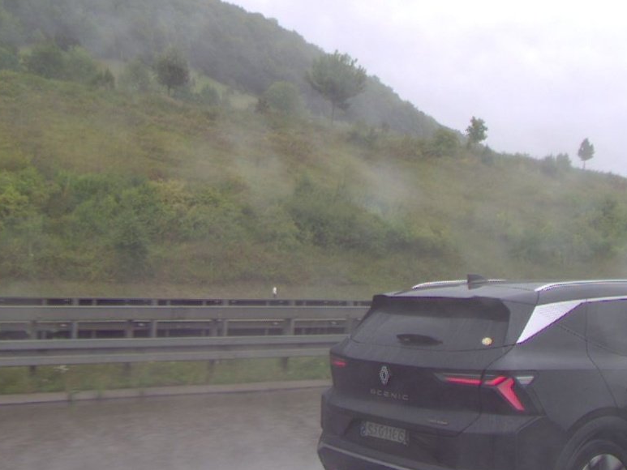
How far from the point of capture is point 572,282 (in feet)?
178

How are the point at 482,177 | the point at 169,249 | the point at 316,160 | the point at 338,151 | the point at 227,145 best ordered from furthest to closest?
1. the point at 482,177
2. the point at 338,151
3. the point at 316,160
4. the point at 227,145
5. the point at 169,249

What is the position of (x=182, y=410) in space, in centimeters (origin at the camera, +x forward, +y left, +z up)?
(332, 56, -72)

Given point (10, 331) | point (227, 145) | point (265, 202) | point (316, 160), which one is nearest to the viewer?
point (10, 331)

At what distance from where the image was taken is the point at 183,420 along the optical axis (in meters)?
3.30

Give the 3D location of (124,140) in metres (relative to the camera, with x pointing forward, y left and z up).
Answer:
(51.78, 12.40, 5.95)

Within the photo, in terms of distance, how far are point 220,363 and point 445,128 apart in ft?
257

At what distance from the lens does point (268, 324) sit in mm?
3372

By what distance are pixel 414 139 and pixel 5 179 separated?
162 ft

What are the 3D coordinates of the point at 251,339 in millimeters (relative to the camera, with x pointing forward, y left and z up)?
(3290, 263, -416)

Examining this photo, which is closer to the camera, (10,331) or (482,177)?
(10,331)

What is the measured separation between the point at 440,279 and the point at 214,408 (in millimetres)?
43717

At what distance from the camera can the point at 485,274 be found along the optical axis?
4930cm

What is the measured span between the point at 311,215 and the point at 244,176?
30.6ft

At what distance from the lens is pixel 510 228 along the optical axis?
55816mm

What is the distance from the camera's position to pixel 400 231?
1878 inches

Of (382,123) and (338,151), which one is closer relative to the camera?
(338,151)

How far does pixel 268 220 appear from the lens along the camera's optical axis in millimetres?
43477

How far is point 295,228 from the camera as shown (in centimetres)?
4385

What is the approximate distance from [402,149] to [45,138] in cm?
3638

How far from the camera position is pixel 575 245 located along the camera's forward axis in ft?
195

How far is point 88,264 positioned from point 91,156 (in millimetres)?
14962

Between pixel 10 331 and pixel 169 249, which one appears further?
pixel 169 249
